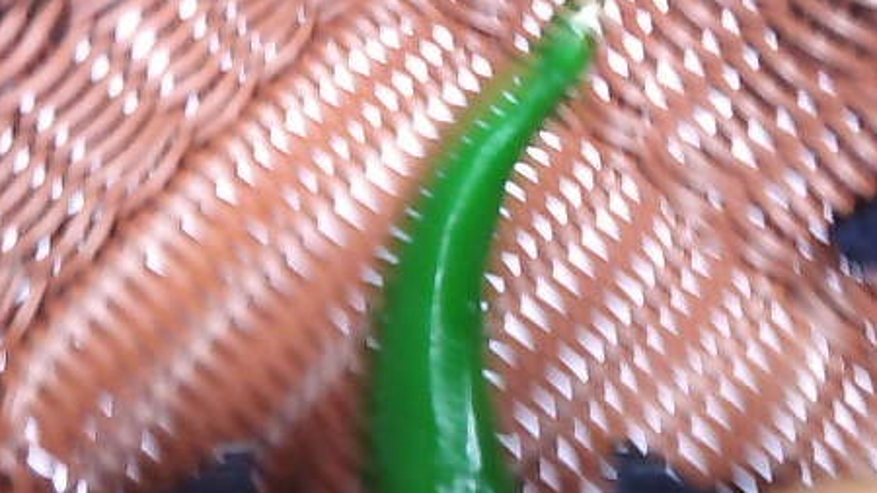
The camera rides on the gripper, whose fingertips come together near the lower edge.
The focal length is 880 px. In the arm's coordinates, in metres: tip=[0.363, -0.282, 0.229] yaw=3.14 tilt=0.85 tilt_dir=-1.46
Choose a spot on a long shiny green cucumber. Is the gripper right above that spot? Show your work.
Long shiny green cucumber: pixel (449, 486)
Where the gripper would land: (442, 490)
Offset right in the picture ≈ 0.001 m
Offset up in the picture ≈ 0.001 m
Picture right, in the arm's axes = (cos(yaw), sin(yaw)) = (cos(3.14), sin(3.14)) = (-1.000, 0.002)
Picture up, in the arm's axes = (-sin(yaw), cos(yaw)) = (-0.002, -1.000)
Move = offset right × picture right + offset up × picture up = 0.001 × (-1.000, 0.002) + 0.001 × (-0.002, -1.000) = (-0.001, -0.001) m
Goal = tip + move = (0.363, -0.282) + (-0.001, -0.001) = (0.362, -0.283) m
Length of the move = √((-0.001)² + (-0.001)²) = 0.001 m
Lined up (within 0.02 m)? 0.001 < 0.02, so yes
